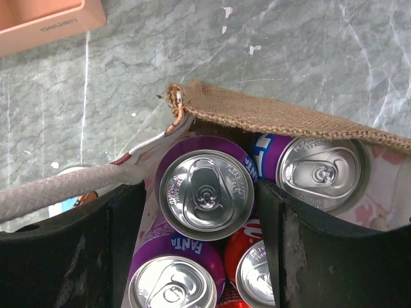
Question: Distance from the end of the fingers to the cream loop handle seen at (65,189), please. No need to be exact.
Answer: 8 cm.

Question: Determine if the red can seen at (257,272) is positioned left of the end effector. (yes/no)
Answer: No.

